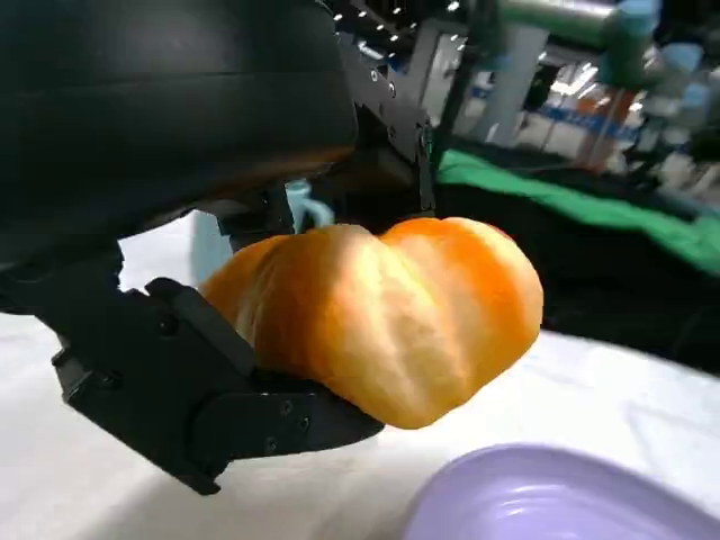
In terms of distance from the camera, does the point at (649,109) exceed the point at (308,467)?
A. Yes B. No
A

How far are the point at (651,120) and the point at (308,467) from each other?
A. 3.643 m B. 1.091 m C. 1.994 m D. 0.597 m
B

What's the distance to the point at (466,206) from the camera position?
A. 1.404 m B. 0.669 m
B

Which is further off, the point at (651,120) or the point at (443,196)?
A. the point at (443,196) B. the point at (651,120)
B

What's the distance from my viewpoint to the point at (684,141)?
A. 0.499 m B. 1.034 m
B

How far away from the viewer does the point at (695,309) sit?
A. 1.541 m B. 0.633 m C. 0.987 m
B

